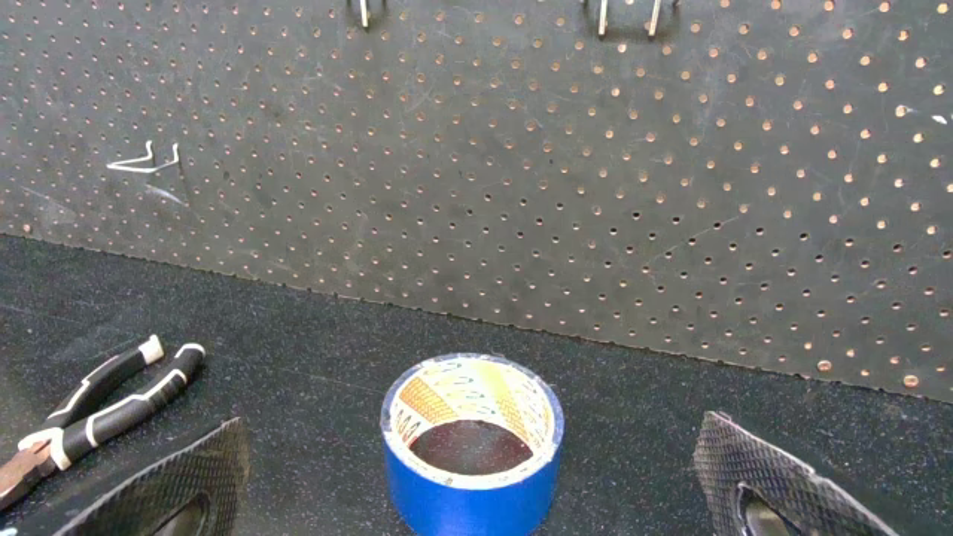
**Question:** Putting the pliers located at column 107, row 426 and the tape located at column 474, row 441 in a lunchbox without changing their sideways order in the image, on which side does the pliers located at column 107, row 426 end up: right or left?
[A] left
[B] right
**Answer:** A

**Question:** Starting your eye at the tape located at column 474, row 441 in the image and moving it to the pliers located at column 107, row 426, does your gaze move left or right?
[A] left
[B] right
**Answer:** A

